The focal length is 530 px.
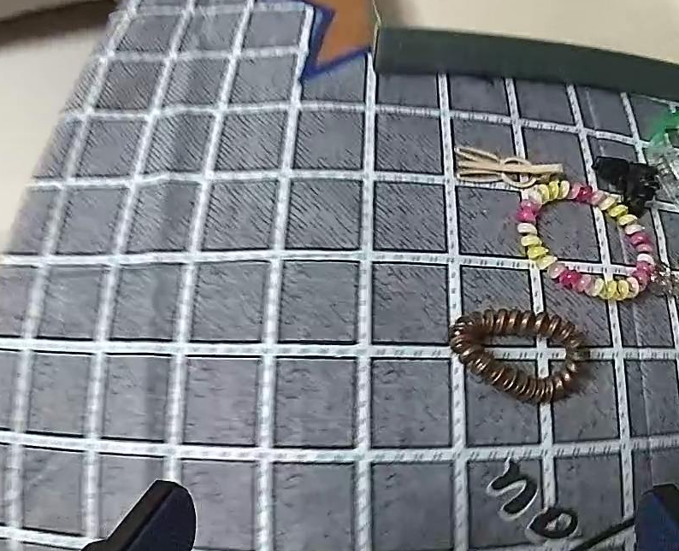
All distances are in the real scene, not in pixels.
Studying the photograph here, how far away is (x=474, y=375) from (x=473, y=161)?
0.109 metres

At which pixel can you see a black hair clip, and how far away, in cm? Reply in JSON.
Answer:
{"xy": [626, 178], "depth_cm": 24.4}

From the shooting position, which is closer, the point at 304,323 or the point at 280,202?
the point at 304,323

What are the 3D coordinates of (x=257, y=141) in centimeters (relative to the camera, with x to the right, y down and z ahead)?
(-4.2, -6.8, 25.8)

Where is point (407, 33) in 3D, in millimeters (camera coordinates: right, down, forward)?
(31, -124, 248)

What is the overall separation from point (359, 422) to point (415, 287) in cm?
6.4

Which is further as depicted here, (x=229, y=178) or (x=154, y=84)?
(x=154, y=84)

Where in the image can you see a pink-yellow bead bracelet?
[585, 251]

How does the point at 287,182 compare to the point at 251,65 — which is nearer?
the point at 287,182

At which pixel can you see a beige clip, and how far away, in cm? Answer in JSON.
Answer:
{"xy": [506, 167], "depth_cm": 25.4}

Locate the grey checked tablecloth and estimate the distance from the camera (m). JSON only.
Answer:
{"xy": [237, 298], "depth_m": 0.226}

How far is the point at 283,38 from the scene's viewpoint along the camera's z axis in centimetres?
28.8

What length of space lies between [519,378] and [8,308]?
0.793 ft

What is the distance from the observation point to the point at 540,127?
268 mm

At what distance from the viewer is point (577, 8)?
31.1 centimetres

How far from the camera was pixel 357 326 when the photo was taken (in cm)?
22.1

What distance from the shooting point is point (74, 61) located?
0.993 meters

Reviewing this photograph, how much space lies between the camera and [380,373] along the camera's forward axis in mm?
214

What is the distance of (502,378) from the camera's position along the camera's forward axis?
214mm

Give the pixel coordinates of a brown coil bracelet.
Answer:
[519,355]

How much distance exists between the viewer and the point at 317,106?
0.874ft

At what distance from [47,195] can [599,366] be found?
28.6 cm
